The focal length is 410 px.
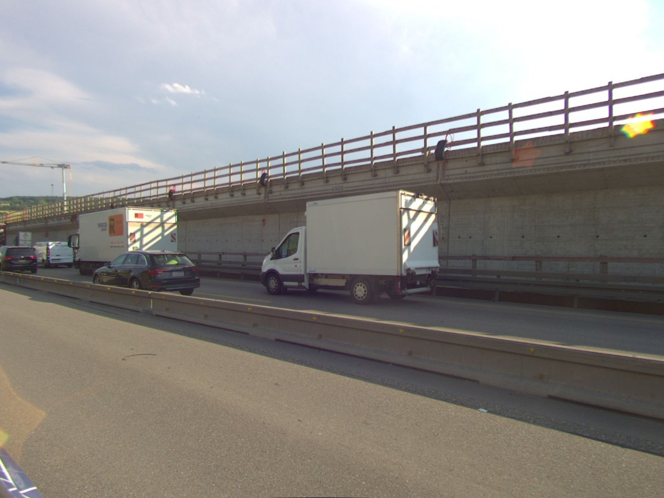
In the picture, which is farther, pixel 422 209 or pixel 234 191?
pixel 234 191

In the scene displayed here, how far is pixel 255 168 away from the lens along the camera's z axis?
22.4 meters

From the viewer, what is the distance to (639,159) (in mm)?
11842

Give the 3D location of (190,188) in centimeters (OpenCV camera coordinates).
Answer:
(-924, -383, 2678)

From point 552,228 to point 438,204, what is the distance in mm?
5473

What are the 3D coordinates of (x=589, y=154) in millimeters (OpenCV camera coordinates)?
(7721, -2761, 12584)

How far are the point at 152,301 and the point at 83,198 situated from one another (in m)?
37.0

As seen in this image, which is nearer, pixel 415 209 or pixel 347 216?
pixel 415 209

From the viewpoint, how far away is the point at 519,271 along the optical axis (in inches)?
531

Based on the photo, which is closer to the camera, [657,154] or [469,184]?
[657,154]

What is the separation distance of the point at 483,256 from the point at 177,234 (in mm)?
14489

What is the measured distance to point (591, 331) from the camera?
24.4 feet

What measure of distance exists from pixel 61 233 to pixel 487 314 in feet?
171

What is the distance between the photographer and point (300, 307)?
34.1ft

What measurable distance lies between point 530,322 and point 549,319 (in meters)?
0.69

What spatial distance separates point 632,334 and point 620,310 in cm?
430

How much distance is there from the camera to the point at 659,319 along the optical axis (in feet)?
29.8

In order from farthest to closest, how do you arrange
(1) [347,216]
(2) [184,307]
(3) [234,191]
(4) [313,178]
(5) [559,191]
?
(3) [234,191]
(4) [313,178]
(5) [559,191]
(1) [347,216]
(2) [184,307]

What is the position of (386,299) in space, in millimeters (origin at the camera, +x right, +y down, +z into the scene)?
(1384, 1262, 10610)

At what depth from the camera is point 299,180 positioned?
20.2m

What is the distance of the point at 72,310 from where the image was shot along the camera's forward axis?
10378 millimetres

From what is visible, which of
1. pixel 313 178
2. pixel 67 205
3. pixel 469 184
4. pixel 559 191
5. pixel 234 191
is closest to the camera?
pixel 559 191

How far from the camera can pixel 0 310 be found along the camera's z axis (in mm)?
10419
